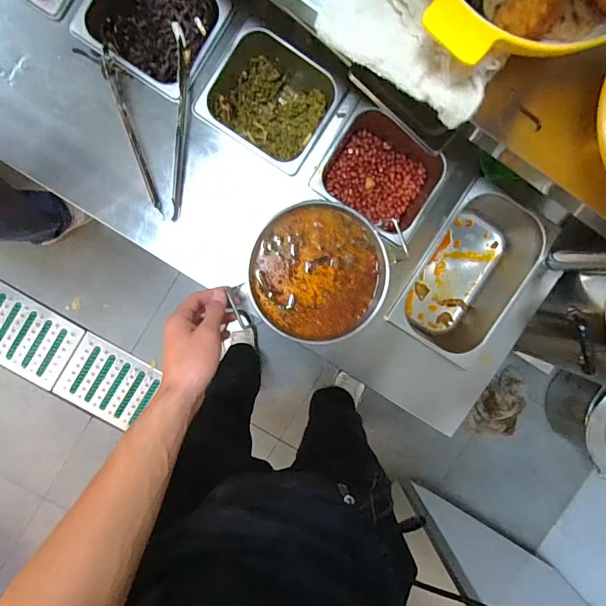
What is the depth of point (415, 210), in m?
0.59
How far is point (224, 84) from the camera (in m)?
0.57
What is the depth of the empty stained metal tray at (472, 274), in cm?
66.1
